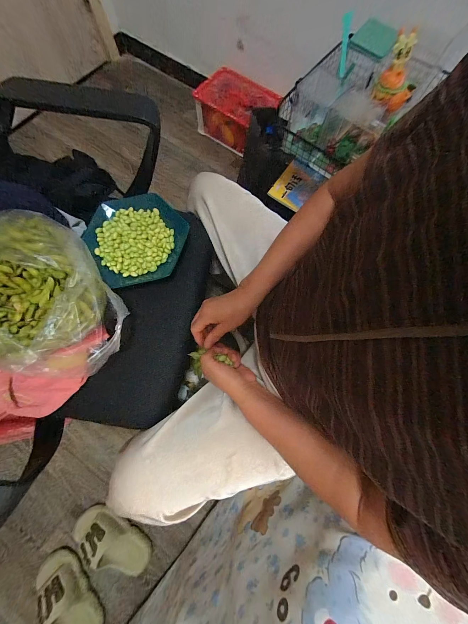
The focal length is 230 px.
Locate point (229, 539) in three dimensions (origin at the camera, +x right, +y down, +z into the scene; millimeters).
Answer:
(-9, 516, 532)

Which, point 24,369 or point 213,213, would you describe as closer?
point 24,369

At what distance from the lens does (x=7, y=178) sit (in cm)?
41.9

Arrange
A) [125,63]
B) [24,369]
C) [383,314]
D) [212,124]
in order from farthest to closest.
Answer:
1. [125,63]
2. [212,124]
3. [24,369]
4. [383,314]

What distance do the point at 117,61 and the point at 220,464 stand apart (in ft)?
5.591

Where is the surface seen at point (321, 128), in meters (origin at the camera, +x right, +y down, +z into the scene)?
(0.153, -0.319, 0.408)

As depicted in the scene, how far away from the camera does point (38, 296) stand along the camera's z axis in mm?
403

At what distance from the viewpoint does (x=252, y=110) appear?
3.088ft

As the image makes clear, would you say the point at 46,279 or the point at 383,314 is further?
the point at 46,279

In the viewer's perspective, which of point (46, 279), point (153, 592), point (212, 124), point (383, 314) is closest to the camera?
point (383, 314)

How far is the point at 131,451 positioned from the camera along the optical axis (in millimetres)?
360

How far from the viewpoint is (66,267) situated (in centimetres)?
39.9

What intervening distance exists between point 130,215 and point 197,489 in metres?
0.496

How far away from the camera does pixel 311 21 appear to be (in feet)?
1.897

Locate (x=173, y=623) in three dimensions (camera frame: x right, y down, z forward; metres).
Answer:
(-0.121, 0.627, 0.471)

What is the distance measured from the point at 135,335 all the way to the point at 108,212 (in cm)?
25.5

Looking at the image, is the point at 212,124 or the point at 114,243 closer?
the point at 114,243

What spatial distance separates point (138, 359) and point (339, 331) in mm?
421

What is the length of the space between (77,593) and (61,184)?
1.047m

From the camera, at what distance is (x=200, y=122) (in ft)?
3.423

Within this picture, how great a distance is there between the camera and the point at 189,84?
113.7 centimetres

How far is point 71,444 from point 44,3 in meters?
1.522

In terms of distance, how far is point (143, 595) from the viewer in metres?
0.695
